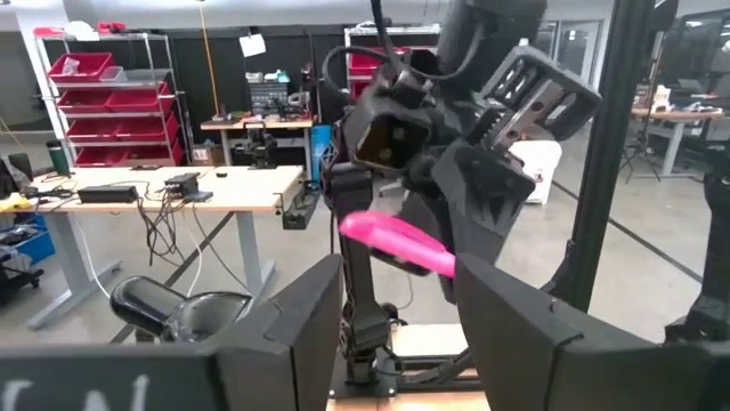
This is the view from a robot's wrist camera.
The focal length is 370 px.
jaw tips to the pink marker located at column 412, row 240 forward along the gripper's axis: 2.9 inches
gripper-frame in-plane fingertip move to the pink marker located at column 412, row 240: 0.5 inches to the right / 0.9 inches down
